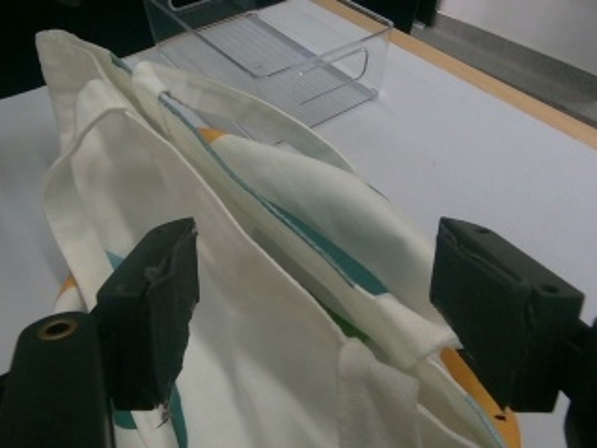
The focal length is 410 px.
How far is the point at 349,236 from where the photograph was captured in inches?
9.93

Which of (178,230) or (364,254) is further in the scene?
(364,254)

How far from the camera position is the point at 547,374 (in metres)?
0.07

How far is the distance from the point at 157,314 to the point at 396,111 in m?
0.40

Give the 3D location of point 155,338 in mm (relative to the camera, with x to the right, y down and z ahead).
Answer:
(-25, 20, 69)

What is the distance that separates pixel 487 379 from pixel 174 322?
0.203 feet

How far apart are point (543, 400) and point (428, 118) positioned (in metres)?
0.38

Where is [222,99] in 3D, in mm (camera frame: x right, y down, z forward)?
(-54, -89, 289)

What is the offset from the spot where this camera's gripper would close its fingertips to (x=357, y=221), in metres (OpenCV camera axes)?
(0.031, -0.008, 0.133)

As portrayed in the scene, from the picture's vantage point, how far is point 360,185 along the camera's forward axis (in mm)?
252

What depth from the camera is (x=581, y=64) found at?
1.51 metres

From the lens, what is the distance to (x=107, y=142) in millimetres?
261

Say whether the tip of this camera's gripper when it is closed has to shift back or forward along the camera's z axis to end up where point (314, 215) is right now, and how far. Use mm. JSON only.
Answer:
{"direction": "forward", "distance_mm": 147}

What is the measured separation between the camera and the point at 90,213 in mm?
259

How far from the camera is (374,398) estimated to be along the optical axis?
109mm

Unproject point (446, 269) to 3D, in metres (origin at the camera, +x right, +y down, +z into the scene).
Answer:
(0.034, 0.010, 0.094)

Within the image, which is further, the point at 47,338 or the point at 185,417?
the point at 185,417

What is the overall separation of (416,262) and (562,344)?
161 mm

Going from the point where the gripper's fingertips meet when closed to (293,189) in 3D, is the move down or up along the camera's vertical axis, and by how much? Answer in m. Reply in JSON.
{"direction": "up", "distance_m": 0.029}

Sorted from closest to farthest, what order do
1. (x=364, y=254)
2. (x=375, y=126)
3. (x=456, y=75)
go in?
1. (x=364, y=254)
2. (x=375, y=126)
3. (x=456, y=75)

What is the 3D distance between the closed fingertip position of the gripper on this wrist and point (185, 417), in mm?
159

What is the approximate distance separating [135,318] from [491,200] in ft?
1.11

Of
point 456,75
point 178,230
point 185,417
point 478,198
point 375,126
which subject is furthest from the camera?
point 456,75

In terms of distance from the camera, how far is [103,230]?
259 millimetres

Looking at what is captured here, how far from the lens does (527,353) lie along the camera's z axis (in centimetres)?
7.1

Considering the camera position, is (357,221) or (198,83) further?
(198,83)

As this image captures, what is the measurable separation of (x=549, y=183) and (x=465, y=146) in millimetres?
77
